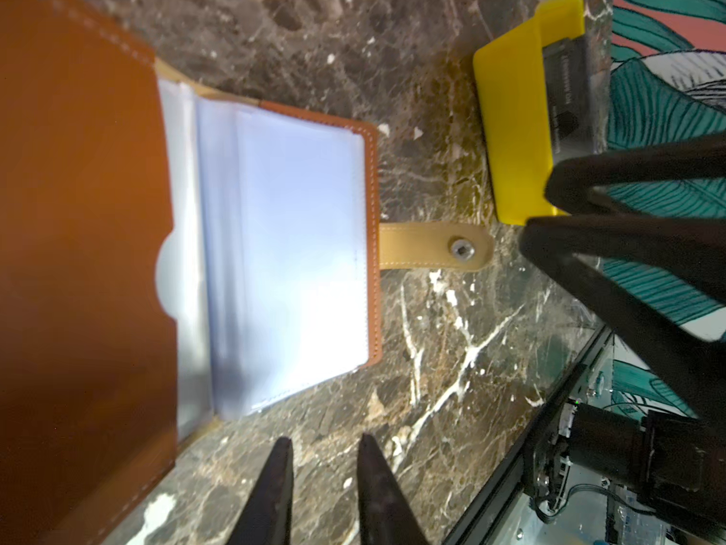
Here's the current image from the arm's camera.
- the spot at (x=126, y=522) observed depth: 3.6 inches
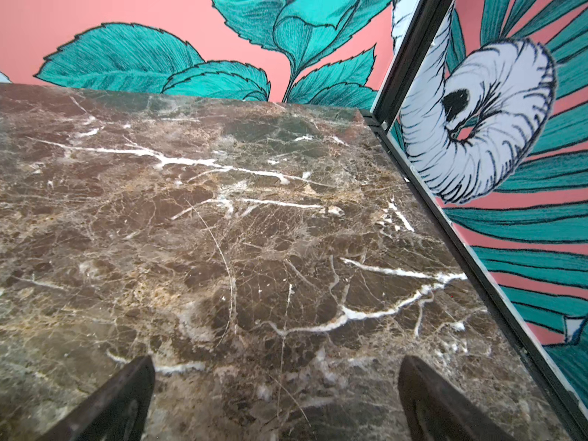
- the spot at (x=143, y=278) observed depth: 6.9 inches
